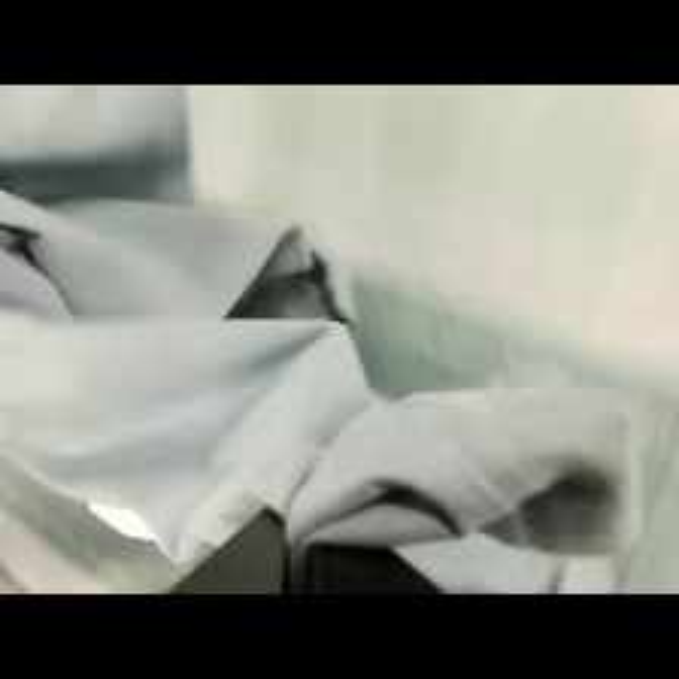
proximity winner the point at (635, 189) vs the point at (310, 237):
the point at (635, 189)
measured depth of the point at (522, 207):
12.2 in
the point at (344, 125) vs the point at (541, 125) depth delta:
2.6 in
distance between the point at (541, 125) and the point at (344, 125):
4.2 in
